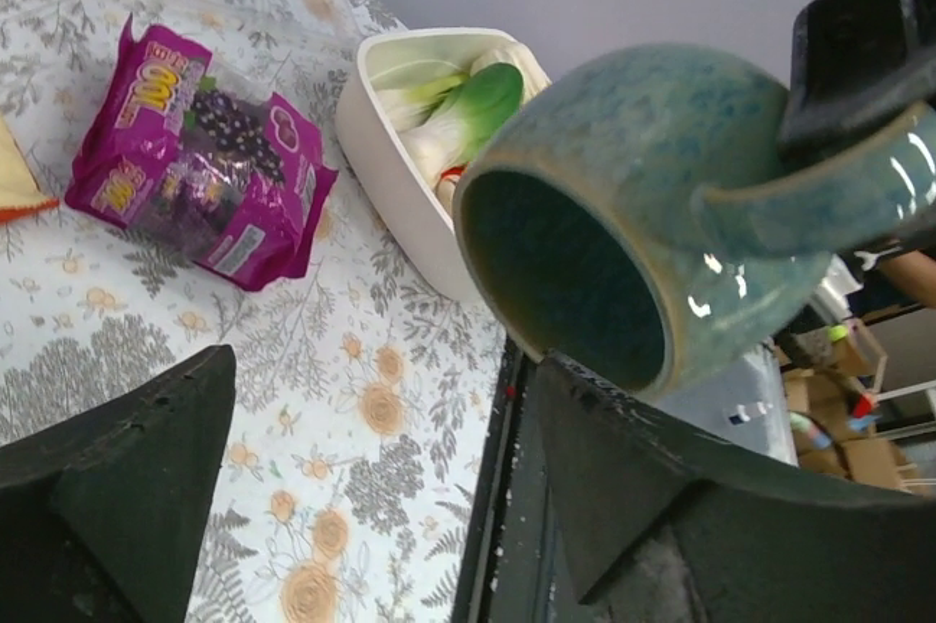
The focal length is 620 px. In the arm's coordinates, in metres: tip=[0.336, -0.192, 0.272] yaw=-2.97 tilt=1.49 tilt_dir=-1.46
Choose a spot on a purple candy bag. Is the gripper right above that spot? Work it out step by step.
Purple candy bag: pixel (201, 172)
Where the gripper would land: (85, 544)
Gap right in the image ≈ -0.005 m, after correcting for the viewing angle (in raw pixels, the point is right of the landing spot)
Gap up in the image ≈ 0.203 m
Image right, in the arm's axes = (cos(yaw), sin(yaw)) = (cos(-2.97), sin(-2.97)) = (-0.985, -0.171)
Image up, in the arm's axes = (-sin(yaw), cos(yaw)) = (0.171, -0.985)
Move = gap right · image right + gap up · image up = -0.005 · (-0.985, -0.171) + 0.203 · (0.171, -0.985) = (0.040, -0.199) m
Target = tip + move = (0.336, -0.192) + (0.040, -0.199) = (0.376, -0.391) m
Length of the move = √(0.040² + (-0.199)²) = 0.203 m
Lined up (within 0.02 m)? 0.203 ≥ 0.02, so no
